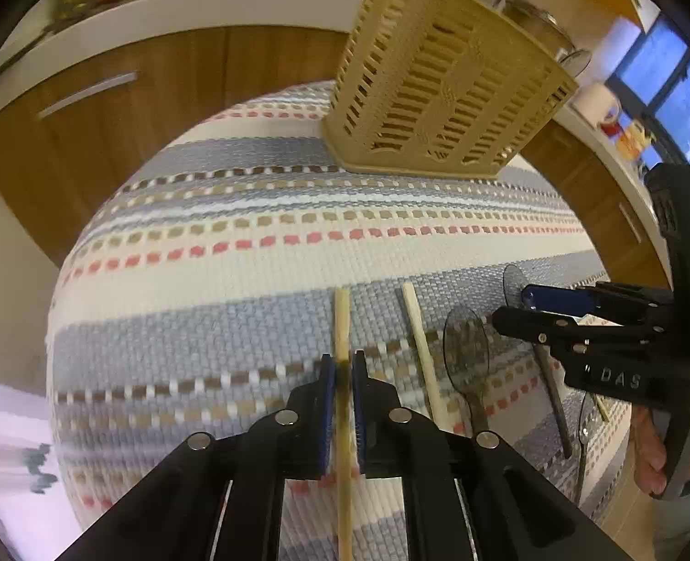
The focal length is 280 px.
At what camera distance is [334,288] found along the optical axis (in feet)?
0.49

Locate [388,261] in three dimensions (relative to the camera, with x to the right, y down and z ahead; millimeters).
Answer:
(26, -11, 166)

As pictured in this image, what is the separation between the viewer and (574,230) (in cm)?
28.4

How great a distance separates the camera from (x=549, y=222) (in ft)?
0.85

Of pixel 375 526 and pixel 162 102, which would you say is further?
pixel 162 102

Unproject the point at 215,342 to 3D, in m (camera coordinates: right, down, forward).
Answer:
(-0.060, 0.029, 0.120)

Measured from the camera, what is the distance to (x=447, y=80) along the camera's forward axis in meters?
0.13

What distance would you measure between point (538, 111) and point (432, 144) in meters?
0.11

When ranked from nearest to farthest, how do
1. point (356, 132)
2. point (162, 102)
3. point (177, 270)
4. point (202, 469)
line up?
1. point (202, 469)
2. point (177, 270)
3. point (356, 132)
4. point (162, 102)

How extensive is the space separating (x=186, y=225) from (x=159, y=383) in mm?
87

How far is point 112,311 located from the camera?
0.11 meters

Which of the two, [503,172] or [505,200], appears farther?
[503,172]

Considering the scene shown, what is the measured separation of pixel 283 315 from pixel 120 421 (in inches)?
3.96

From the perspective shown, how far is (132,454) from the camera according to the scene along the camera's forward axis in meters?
0.08

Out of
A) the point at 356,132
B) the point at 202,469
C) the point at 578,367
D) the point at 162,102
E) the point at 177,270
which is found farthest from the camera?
the point at 162,102

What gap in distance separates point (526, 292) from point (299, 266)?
165mm

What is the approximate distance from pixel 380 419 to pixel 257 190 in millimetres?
144

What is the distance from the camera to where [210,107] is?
0.910 feet

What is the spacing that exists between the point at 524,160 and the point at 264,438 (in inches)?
16.74

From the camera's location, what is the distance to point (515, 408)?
14.7 centimetres

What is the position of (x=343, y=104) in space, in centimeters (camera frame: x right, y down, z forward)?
(-0.1, -12.1, 16.6)

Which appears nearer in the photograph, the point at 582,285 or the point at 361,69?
the point at 361,69

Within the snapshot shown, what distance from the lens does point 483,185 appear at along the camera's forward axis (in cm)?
23.8
